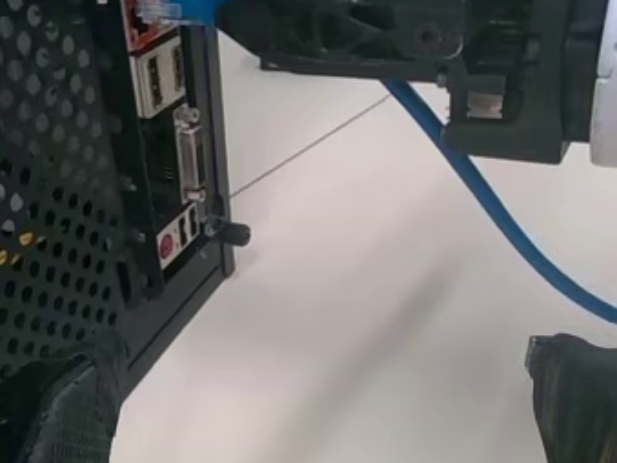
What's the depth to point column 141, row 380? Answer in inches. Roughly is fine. 11
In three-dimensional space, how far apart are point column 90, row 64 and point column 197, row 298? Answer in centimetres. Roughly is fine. 12
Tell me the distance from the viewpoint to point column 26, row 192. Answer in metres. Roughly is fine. 0.20
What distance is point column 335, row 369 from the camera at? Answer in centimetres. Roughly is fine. 28
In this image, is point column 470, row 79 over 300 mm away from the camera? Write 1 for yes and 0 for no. 0
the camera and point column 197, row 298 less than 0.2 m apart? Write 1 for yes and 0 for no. 0
